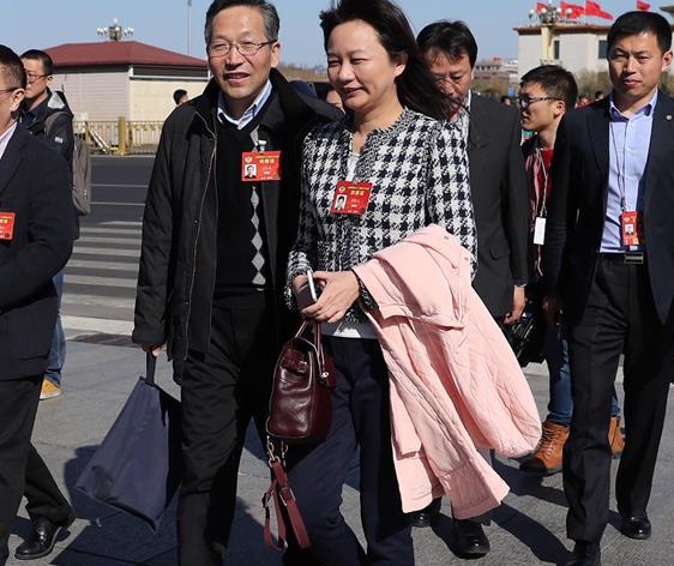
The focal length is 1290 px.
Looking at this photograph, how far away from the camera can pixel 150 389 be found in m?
4.12

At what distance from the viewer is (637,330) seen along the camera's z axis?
16.0 feet

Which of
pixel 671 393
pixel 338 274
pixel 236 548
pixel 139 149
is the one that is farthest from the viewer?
pixel 139 149

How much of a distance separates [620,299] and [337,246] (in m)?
1.64

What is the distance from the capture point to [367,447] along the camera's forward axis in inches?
142

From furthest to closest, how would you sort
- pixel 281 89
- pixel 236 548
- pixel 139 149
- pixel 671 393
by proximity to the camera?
pixel 139 149, pixel 671 393, pixel 236 548, pixel 281 89

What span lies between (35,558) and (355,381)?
189cm

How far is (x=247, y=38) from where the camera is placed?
3.92m

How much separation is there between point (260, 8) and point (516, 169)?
1.43m

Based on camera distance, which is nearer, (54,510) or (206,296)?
(206,296)

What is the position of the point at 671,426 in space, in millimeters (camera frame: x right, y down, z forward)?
(1769, 761, 6927)

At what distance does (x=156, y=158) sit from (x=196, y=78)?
5018 centimetres

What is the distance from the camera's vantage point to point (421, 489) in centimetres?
354

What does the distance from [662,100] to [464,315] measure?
1.79 metres

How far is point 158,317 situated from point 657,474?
288 cm

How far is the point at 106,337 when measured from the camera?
9.63 metres

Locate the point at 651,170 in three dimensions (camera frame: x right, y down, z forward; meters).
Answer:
(1.14, -0.41, 4.77)

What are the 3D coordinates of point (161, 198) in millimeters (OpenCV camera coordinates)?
(-563, -271, 4115)

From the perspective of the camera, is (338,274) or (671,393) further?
(671,393)

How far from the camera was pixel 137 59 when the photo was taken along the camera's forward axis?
50.3m

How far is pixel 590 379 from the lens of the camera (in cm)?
485

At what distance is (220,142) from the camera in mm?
4034
